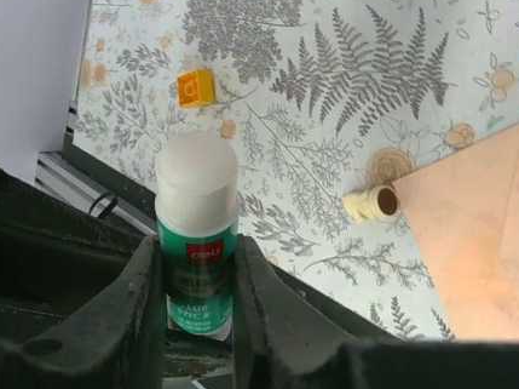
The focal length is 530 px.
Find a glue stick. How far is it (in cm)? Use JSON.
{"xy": [195, 165], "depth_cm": 10.8}
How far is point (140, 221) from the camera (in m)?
0.624
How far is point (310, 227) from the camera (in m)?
0.446
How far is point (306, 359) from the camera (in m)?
0.066
